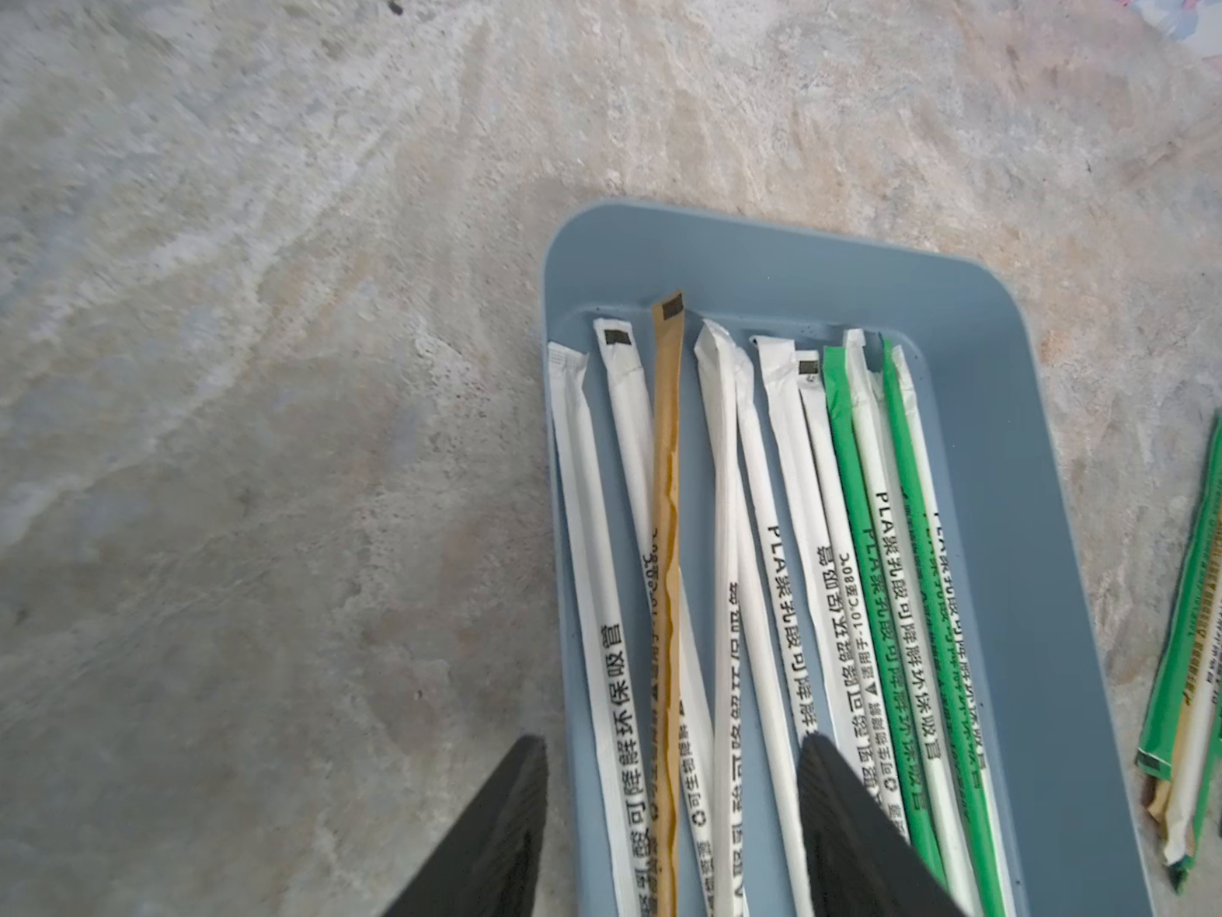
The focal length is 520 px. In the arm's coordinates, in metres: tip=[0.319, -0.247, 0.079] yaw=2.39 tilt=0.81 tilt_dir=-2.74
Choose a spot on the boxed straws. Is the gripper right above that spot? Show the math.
Boxed straws: pixel (854, 501)
Where the gripper would land: (597, 700)
Gap right in the image ≈ 0.090 m
Gap up in the image ≈ 0.057 m
Image right, in the arm's axes = (cos(yaw), sin(yaw)) = (cos(2.39), sin(2.39)) = (-0.731, 0.683)
Image up, in the arm's axes = (-sin(yaw), cos(yaw)) = (-0.683, -0.731)
Move = gap right * image right + gap up * image up = 0.090 * (-0.731, 0.683) + 0.057 * (-0.683, -0.731) = (-0.105, 0.020) m
New position = tip + move = (0.319, -0.247) + (-0.105, 0.020) = (0.214, -0.227) m
Distance to move = sqrt((-0.105)^2 + 0.020^2) = 0.107 m
Lined up (within 0.02 m)? 0.107 >= 0.02, so no
